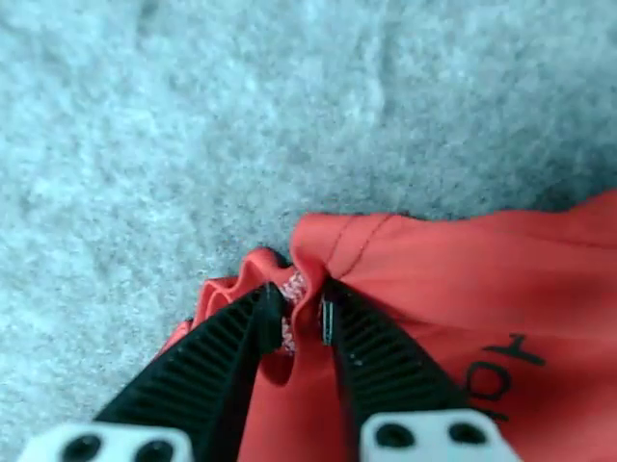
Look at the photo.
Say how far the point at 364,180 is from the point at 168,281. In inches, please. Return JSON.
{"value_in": 3.4}
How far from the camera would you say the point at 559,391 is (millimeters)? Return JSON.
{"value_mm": 121}
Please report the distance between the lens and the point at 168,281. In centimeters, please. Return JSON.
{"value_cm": 16.7}
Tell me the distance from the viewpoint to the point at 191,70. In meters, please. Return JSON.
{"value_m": 0.123}
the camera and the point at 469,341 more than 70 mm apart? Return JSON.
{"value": true}
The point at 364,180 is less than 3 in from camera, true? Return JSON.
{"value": false}
